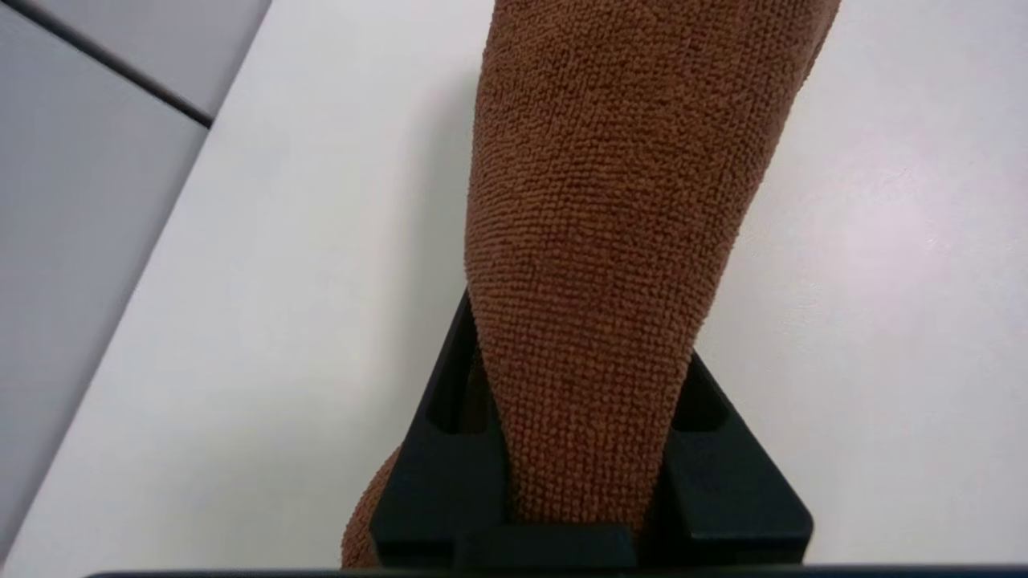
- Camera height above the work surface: 16.1 centimeters
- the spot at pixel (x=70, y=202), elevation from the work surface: 3.3 centimeters
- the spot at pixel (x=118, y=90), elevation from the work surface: 3.5 centimeters
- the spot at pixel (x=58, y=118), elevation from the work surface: 4.6 centimeters
